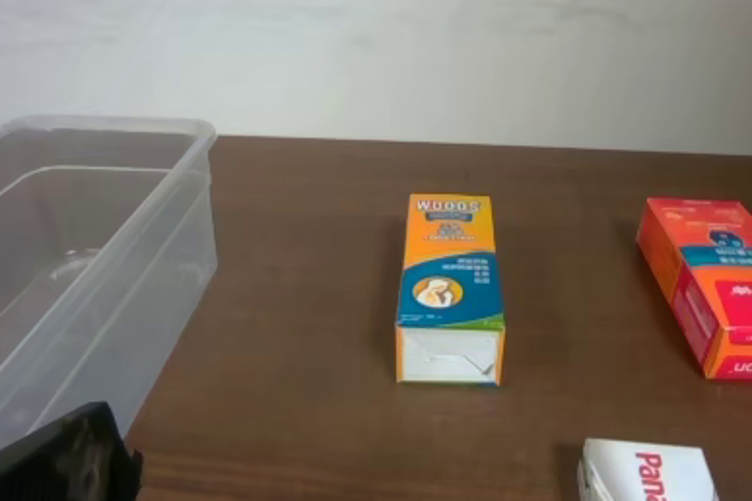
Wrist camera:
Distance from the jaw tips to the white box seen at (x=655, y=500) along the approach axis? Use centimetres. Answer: That'd be 11 centimetres.
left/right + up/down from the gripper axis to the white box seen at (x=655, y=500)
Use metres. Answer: Shift 0.09 metres right and 0.14 metres down.
